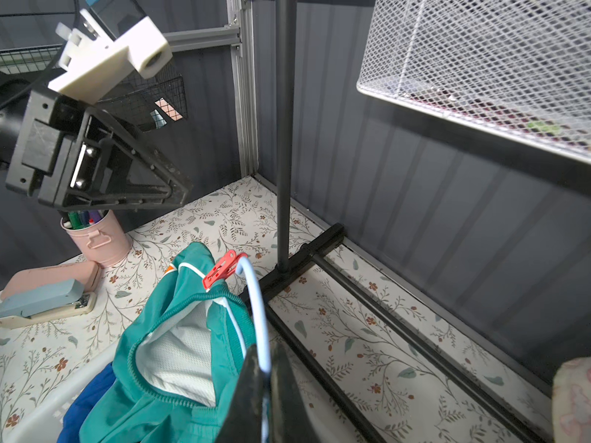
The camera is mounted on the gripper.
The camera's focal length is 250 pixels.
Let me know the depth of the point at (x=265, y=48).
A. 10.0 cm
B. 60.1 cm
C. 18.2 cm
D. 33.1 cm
B. 60.1 cm
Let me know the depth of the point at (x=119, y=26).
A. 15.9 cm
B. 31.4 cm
A. 15.9 cm
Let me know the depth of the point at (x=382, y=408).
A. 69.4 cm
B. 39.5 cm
B. 39.5 cm
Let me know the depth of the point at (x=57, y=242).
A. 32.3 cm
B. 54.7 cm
B. 54.7 cm
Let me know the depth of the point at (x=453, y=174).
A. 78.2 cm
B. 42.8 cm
B. 42.8 cm
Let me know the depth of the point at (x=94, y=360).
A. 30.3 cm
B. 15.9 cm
A. 30.3 cm
